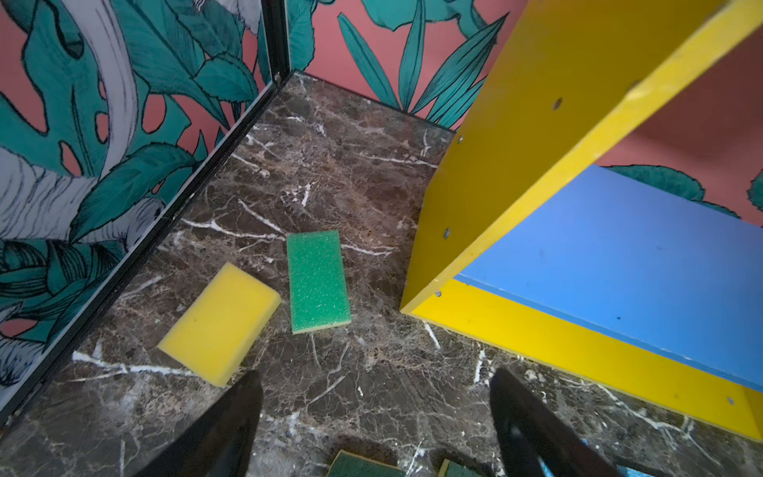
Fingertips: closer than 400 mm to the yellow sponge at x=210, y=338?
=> Yes.
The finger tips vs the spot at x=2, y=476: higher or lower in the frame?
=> The finger tips are higher in the frame.
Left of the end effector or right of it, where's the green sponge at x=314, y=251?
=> Looks like left.
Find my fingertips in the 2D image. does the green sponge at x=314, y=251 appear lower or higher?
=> The green sponge at x=314, y=251 is higher in the 2D image.
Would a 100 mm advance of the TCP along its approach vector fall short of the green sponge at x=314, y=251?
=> Yes.
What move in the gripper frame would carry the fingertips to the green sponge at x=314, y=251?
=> In the end effector's frame, the offset from the fingertips to the green sponge at x=314, y=251 is 73 mm to the left, 90 mm down and 238 mm forward.
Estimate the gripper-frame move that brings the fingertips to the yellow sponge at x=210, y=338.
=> Shift 162 mm to the left, 126 mm down and 137 mm forward.
